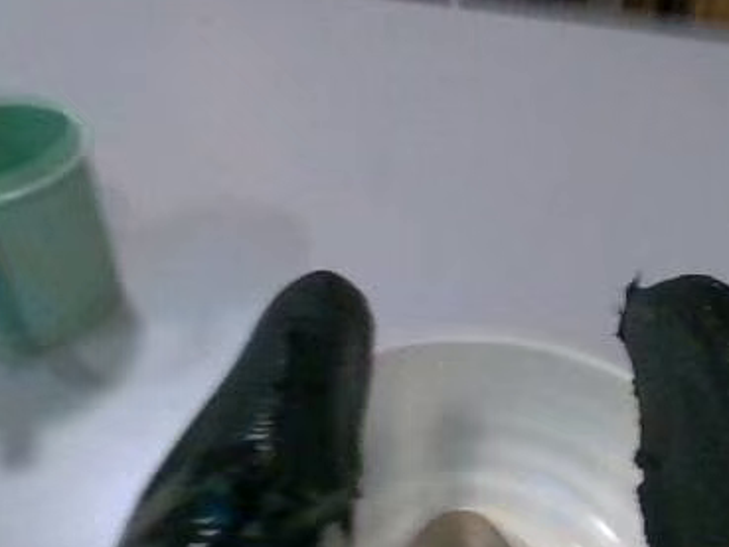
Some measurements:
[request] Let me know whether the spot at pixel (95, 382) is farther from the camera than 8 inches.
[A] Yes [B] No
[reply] [A] Yes
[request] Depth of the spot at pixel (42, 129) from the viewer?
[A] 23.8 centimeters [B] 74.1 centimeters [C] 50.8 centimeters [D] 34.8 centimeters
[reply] [D] 34.8 centimeters
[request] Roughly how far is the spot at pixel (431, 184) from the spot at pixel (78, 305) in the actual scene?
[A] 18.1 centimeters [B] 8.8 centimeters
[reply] [A] 18.1 centimeters
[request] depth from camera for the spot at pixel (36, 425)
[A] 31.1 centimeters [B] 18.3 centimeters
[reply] [A] 31.1 centimeters
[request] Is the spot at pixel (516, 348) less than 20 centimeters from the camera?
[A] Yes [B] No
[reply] [B] No
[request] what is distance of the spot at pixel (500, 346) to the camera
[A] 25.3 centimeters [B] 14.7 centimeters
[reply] [A] 25.3 centimeters
